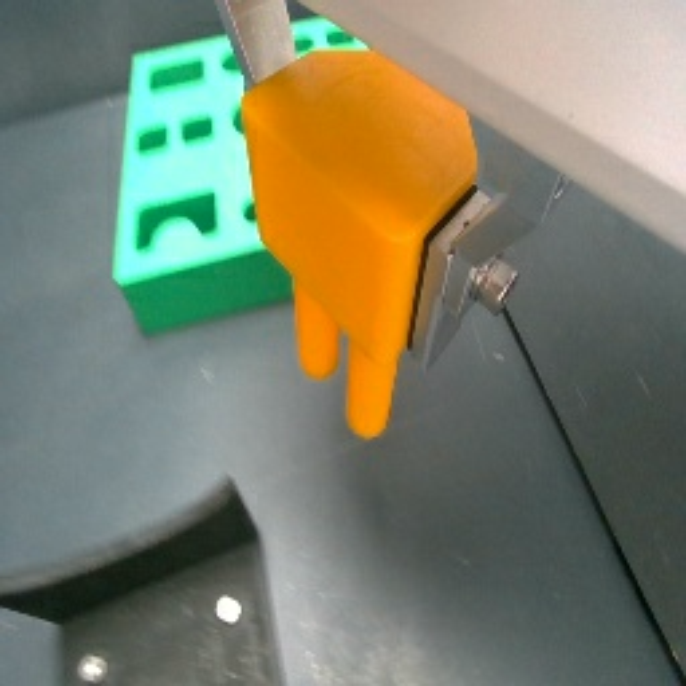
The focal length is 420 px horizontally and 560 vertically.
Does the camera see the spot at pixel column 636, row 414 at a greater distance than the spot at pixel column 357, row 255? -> Yes.
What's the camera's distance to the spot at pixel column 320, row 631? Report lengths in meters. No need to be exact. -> 0.24
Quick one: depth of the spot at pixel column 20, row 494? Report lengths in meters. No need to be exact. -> 0.28
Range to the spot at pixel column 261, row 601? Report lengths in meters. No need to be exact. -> 0.24
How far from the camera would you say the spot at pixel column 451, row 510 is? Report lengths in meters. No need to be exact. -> 0.27
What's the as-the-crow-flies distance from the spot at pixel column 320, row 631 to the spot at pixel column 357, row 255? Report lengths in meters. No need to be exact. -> 0.19
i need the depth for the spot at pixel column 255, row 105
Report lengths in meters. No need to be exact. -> 0.13
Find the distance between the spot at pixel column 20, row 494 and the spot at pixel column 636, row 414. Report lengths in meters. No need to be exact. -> 0.40
